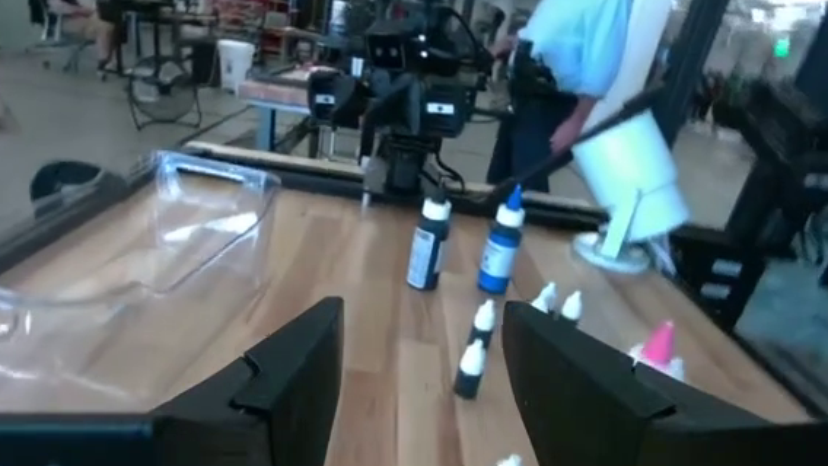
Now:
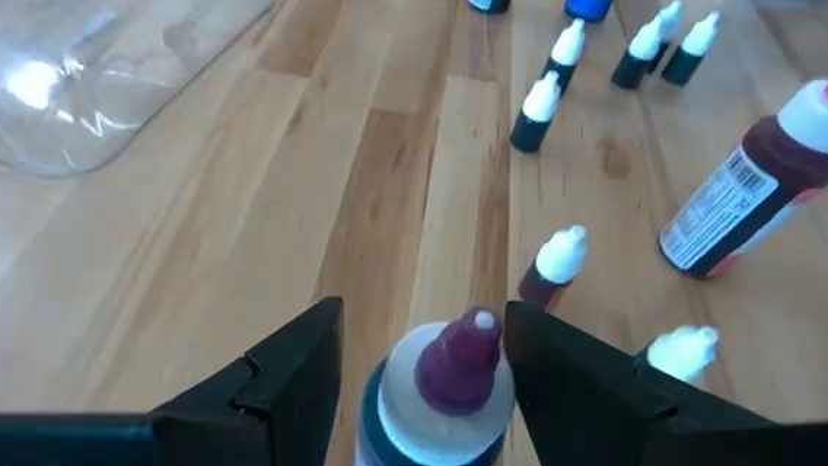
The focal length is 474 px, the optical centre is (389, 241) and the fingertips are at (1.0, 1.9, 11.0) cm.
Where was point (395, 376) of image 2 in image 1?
out of view
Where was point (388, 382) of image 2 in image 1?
out of view
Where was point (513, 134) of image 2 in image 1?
[455, 386]
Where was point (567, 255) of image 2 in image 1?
out of view
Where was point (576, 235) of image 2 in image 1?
[515, 462]
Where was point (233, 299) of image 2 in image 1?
out of view
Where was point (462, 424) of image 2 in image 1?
out of view
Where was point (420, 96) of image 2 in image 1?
[381, 358]
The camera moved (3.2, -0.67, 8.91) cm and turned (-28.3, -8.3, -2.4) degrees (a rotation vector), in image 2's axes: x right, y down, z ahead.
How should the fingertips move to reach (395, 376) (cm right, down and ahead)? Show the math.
Match in image 1: out of view, so can't triangulate
Depth by eye: about 9.5 cm
Right of the camera = (x - centre x) * depth / focal length = (395 - 389) * 9.5 / 474 = 0.1 cm
Down from the camera = (y - centre y) * depth / focal length = (376 - 241) * 9.5 / 474 = 2.7 cm
From the fingertips = (right, down, depth) - fingertips = (0.1, 2.7, 9.5) - (1.0, 1.9, 11.0) = (-0.9, 0.8, -1.5) cm
Between the fingers? yes
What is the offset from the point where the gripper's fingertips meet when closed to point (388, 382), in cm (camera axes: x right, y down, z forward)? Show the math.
Match in image 1: out of view, so can't triangulate
Depth by eye: about 9.6 cm
Right of the camera = (x - centre x) * depth / focal length = (388 - 389) * 9.6 / 474 = 0.0 cm
Down from the camera = (y - centre y) * depth / focal length = (382 - 241) * 9.6 / 474 = 2.9 cm
From the fingertips = (right, down, depth) - fingertips = (0.0, 2.9, 9.6) - (1.0, 1.9, 11.0) = (-1.0, 1.0, -1.4) cm
Between the fingers? yes
